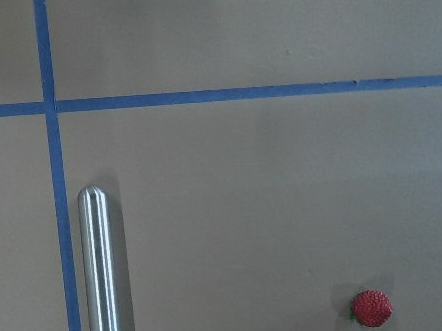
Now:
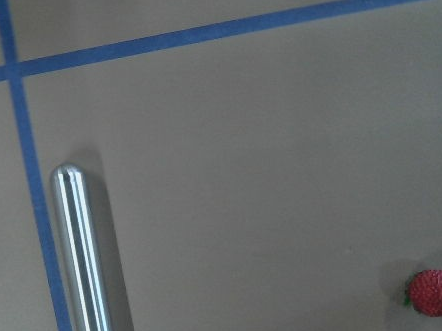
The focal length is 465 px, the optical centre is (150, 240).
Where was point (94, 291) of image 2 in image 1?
[108, 295]
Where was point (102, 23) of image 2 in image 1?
[128, 78]
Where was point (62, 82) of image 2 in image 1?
[91, 120]
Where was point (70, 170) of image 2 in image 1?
[96, 191]
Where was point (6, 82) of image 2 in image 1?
[43, 115]
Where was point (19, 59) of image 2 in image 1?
[56, 98]
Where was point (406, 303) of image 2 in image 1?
[351, 317]
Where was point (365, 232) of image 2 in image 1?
[321, 258]
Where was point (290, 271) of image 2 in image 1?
[264, 287]
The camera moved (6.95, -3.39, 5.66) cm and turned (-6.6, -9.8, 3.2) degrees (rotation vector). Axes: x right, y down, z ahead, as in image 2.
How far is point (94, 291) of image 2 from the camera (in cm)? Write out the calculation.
In image 1: (108, 295)
Lens distortion: small
Without the rotation = (108, 295) rotated by (6.6, 9.8, -3.2) degrees = (189, 241)
Parallax in x = 189 - 94 = 95 px
Pixels from centre = 189 - 150 = 39 px
Depth = (focal length * move right - pixels from centre * move ahead) / parallax = (465 * 6.95 - 39 * 5.66) / 95 = (3231.75 - 220.74) / 95 = 3011.01 / 95 = 31.7 cm
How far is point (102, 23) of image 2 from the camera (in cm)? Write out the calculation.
In image 1: (128, 78)
Lens distortion: small
Without the rotation = (128, 78) rotated by (6.6, 9.8, -3.2) degrees = (198, 13)
Parallax in x = 198 - 102 = 96 px
Pixels from centre = 198 - 150 = 48 px
Depth = (focal length * move right - pixels from centre * move ahead) / parallax = (465 * 6.95 - 48 * 5.66) / 96 = (3231.75 - 271.68) / 96 = 2960.07 / 96 = 30.8 cm
